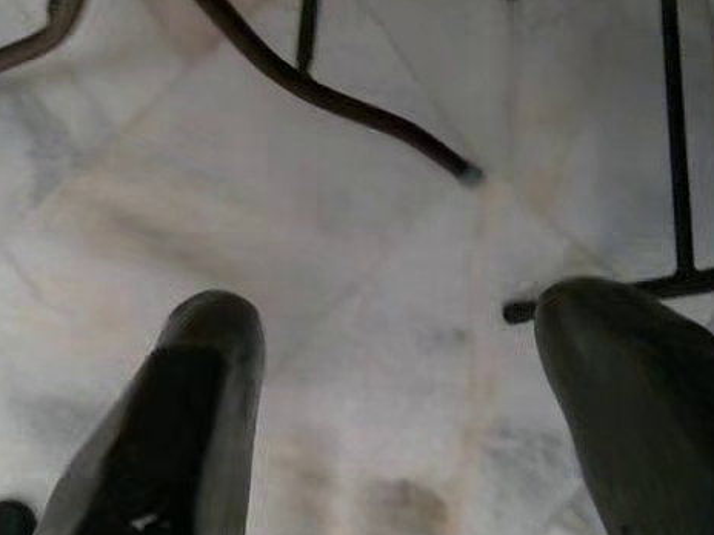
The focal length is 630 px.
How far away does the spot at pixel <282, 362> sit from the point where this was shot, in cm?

65.3 cm

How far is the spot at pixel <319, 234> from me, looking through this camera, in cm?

69.3 cm

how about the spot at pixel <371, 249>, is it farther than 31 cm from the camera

Yes

